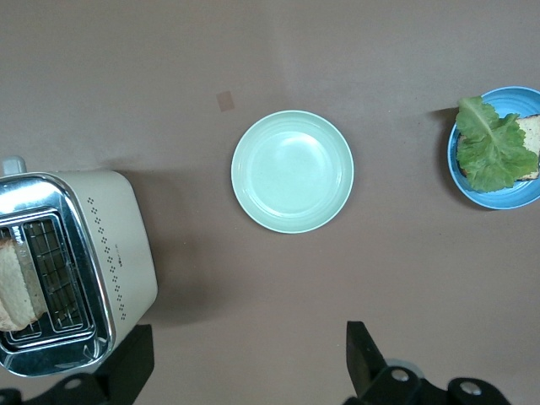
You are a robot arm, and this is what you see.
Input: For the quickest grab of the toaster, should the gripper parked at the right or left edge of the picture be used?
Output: left
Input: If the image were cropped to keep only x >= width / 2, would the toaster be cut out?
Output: yes
